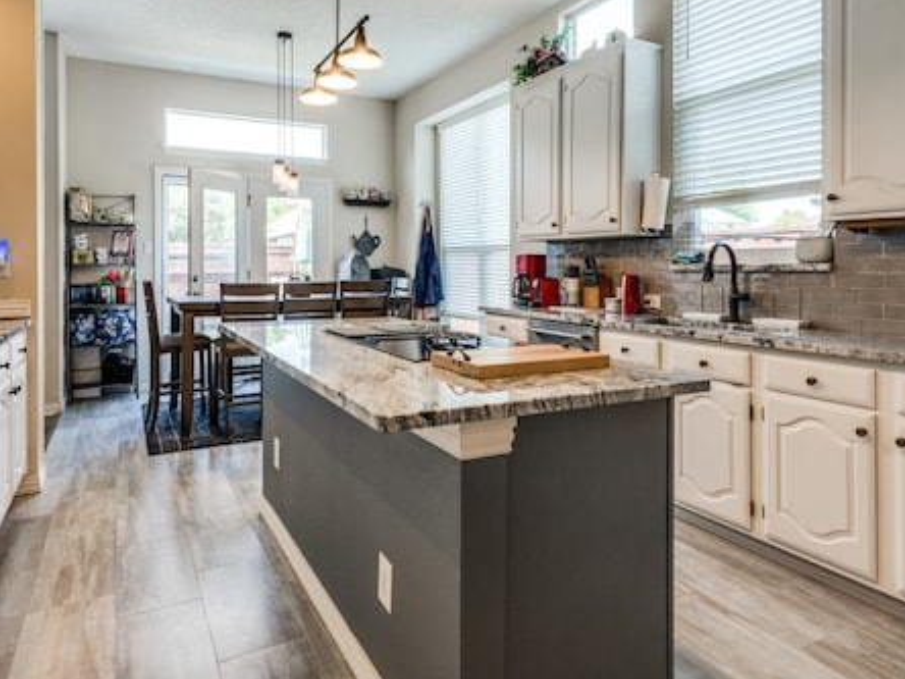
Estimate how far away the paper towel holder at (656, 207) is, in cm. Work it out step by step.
Endpoints: (657, 173), (651, 232)
True span ≈ 32.6 cm
Span in the image = √((657 - 651)² + (232 - 173)²) = 59 px
Focal length ≈ 600 px
Distance = focal length × true span / span in the image = 600 × 32.6 / 59 = 331.5 cm
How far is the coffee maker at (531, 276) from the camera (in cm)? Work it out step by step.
Endpoints: (531, 253), (528, 305)
True span ≈ 37.6 cm
Span in the image = √((531 - 528)² + (305 - 253)²) = 52 px
Distance = focal length × true span / span in the image = 600 × 37.6 / 52 = 433.8 cm
